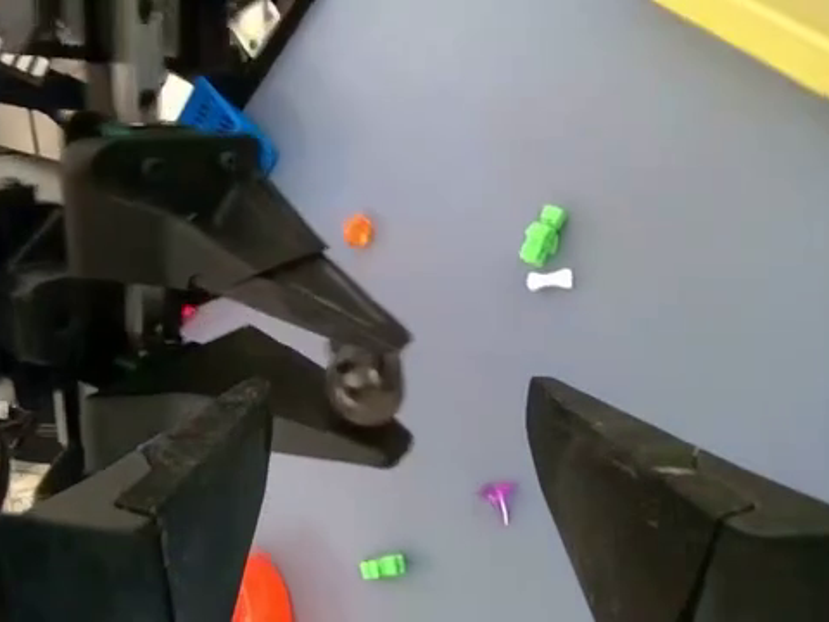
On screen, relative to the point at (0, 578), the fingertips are higher.
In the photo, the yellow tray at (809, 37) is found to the right of the gripper.
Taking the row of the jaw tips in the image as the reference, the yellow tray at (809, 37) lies above it.
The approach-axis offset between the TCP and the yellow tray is 16.0 centimeters.
